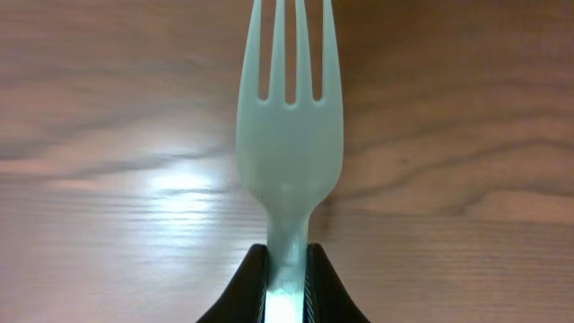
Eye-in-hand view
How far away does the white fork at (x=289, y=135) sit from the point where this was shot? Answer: 0.103m
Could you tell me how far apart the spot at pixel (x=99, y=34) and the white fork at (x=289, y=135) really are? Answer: 0.098m
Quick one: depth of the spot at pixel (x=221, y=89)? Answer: 0.133m
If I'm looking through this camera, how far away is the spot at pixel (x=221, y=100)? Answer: 0.136m
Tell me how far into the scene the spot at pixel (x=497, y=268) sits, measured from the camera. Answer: 0.164m
